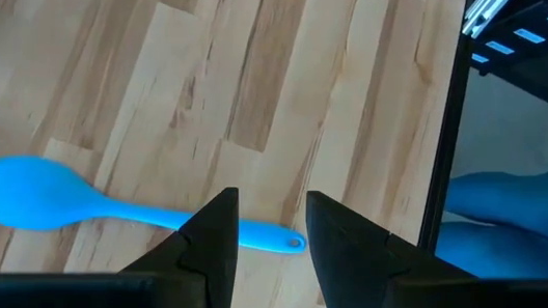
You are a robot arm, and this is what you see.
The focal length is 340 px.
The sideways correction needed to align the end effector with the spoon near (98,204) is 12.4cm left.
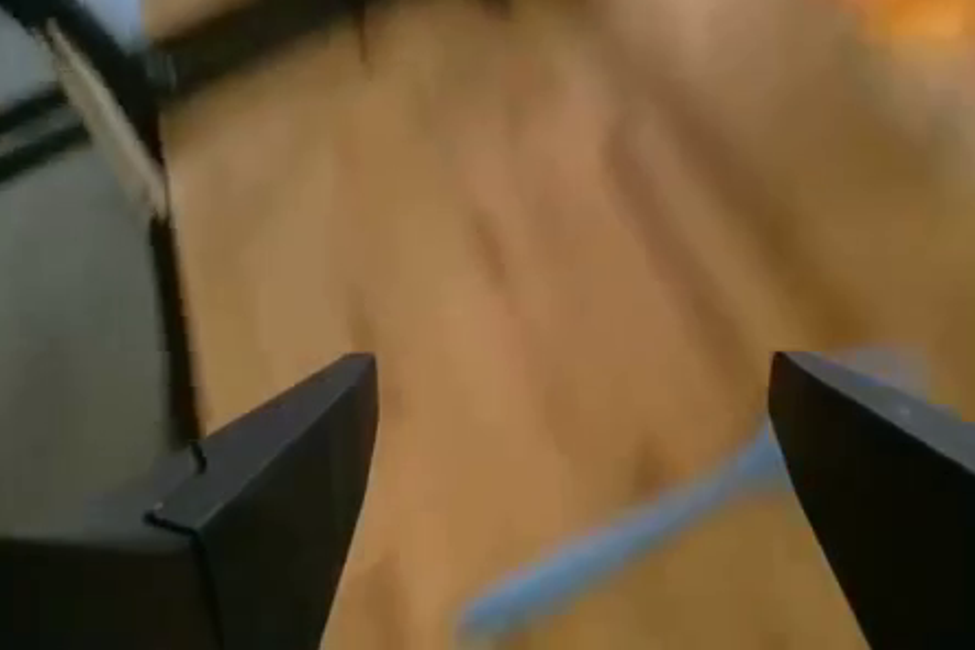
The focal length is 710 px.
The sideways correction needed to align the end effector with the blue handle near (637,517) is 5.5cm right.
